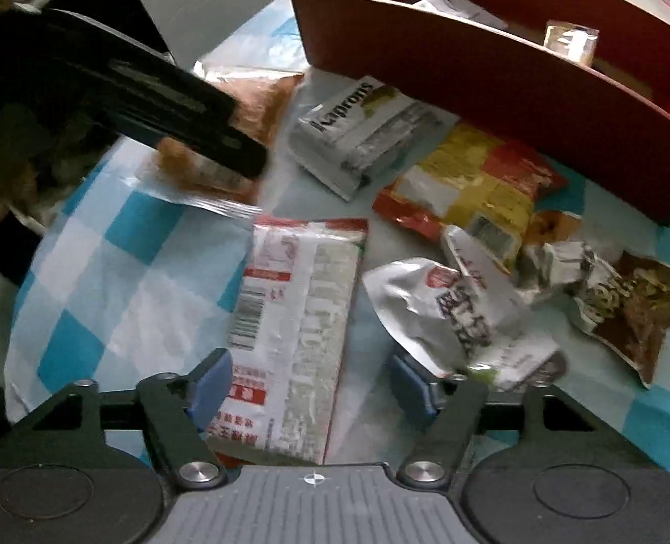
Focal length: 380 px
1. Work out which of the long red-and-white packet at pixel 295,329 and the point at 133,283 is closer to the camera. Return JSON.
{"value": "long red-and-white packet at pixel 295,329"}
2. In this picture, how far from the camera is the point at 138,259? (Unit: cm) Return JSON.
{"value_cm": 21.6}
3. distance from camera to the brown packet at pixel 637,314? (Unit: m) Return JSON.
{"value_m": 0.142}
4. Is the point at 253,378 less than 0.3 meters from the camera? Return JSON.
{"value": true}
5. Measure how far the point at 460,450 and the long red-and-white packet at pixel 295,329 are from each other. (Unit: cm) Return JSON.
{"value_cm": 9.2}
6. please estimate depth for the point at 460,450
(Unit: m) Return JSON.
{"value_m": 0.065}
